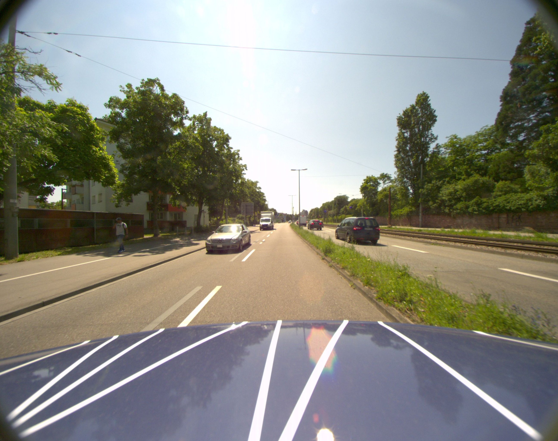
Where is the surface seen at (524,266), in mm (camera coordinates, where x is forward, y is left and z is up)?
(7387, -9202, -1654)

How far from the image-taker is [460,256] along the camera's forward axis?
962 cm

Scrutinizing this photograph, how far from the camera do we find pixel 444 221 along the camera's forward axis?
1100 inches

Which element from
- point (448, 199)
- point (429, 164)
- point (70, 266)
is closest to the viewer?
point (70, 266)

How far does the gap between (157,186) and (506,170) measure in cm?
3849

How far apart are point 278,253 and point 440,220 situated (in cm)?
3000

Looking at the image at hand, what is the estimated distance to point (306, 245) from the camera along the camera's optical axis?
41.9 feet

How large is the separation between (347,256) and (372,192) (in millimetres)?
46380

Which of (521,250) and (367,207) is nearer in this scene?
(521,250)

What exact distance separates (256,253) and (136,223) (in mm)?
13757

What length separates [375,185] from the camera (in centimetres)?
4961

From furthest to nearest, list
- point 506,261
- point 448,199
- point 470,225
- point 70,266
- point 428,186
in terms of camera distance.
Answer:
1. point 428,186
2. point 448,199
3. point 470,225
4. point 506,261
5. point 70,266

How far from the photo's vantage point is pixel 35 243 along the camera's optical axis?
10171 millimetres

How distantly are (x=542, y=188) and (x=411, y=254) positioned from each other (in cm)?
1819

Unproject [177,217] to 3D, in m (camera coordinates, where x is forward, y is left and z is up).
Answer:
(33.21, 17.34, 0.84)

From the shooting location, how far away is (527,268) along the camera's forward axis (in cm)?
711

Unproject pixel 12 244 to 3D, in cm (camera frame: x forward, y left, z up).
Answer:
(772, 1054, -86)

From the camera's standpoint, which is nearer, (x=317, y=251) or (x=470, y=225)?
(x=317, y=251)

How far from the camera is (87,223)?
1311cm

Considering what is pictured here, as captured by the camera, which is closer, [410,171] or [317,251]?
[317,251]

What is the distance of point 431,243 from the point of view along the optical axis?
45.8 feet

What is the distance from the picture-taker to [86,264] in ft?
24.6

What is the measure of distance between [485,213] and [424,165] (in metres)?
14.7
